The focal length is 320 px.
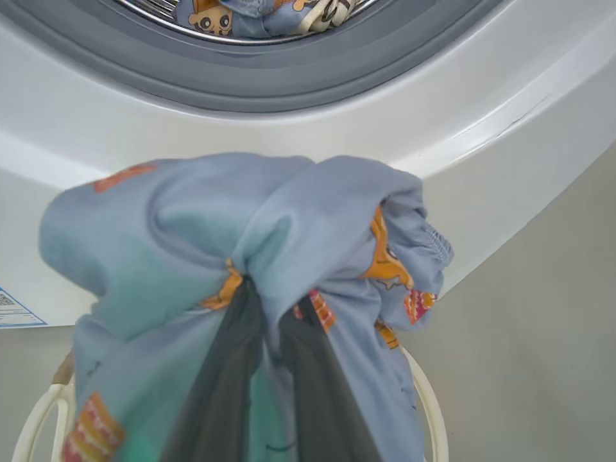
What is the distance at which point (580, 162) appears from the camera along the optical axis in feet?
0.843

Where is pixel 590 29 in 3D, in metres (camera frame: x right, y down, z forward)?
(0.159, -0.114, 0.176)

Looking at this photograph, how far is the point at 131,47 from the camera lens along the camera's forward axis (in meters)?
0.152

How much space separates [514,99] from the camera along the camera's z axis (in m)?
0.205

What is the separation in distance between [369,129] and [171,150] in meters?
0.129

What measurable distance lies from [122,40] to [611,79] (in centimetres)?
28.5

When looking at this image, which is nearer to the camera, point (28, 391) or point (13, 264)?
point (13, 264)

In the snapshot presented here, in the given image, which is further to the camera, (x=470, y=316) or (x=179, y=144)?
(x=470, y=316)

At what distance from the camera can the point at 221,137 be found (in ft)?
0.622

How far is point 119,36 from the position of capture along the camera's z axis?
151mm

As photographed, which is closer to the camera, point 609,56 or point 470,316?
point 609,56

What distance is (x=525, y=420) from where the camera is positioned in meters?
0.402

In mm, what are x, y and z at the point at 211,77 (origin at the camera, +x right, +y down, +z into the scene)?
(-54, -86, 168)

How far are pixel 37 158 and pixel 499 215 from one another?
0.361 m

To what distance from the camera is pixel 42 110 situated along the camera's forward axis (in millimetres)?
148

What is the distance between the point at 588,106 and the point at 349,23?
16.4 cm

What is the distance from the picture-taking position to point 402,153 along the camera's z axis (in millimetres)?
229
